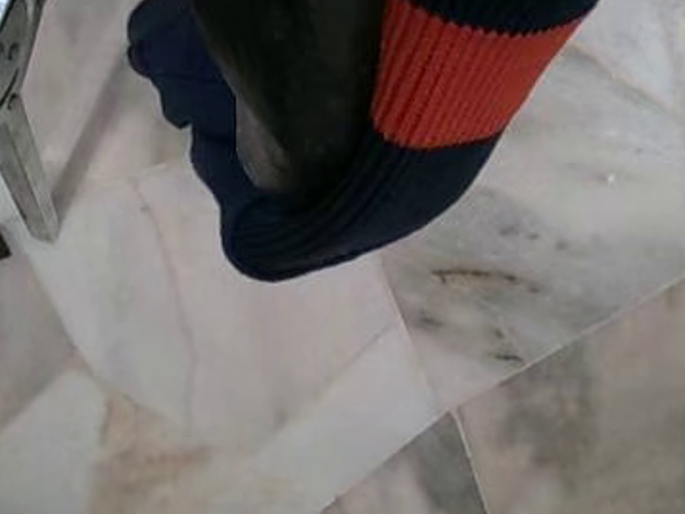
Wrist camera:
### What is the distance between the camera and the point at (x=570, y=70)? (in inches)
Close to 26.6 inches.

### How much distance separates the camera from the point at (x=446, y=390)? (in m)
About 0.776 metres.

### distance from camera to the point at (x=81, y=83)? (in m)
That's 0.633 metres.

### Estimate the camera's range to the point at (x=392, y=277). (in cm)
The camera is 72.9 centimetres from the point at (x=392, y=277).

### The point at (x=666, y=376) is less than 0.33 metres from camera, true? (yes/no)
No.

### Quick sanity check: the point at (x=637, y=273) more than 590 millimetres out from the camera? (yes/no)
Yes.

